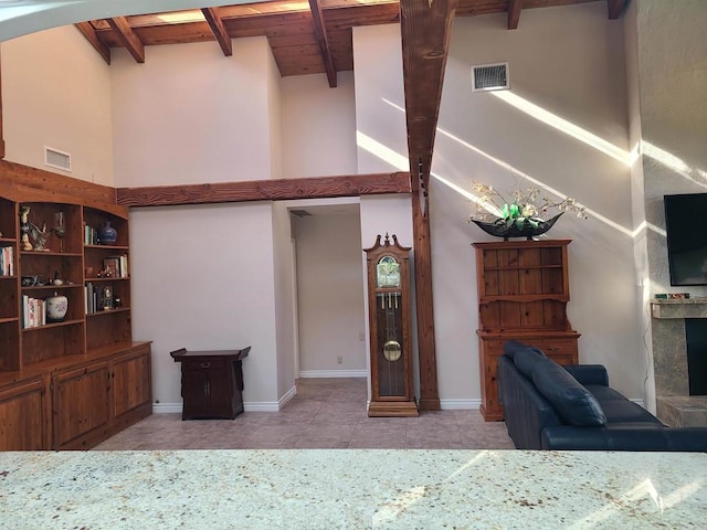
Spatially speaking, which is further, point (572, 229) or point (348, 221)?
point (348, 221)

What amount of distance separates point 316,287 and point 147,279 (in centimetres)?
248

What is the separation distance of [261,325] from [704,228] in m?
4.69

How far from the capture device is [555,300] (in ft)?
16.2

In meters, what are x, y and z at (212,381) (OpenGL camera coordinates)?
(-1.50, -1.24, -4.93)

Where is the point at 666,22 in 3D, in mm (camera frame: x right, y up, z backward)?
(3160, 2447, -4660)

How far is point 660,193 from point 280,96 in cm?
446

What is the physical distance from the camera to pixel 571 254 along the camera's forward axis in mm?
5020

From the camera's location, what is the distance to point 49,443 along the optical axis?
3727 mm

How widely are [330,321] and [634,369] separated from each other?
3.94 metres

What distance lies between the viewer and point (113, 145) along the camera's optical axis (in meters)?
5.43

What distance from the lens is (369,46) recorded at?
5242 millimetres

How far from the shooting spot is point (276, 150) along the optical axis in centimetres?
555

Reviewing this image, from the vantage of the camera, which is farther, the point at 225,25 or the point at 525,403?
the point at 225,25

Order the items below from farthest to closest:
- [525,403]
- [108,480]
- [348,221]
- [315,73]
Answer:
[348,221] → [315,73] → [525,403] → [108,480]

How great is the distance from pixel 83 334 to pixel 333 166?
338 centimetres

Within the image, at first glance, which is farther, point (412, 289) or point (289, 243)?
point (289, 243)

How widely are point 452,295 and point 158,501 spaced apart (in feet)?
14.4

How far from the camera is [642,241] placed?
4777 millimetres

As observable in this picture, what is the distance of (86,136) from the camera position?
16.4ft

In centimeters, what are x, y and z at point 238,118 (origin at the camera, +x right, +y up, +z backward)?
(-133, 169, -532)

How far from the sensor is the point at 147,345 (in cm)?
522

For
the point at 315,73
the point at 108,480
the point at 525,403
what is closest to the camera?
the point at 108,480
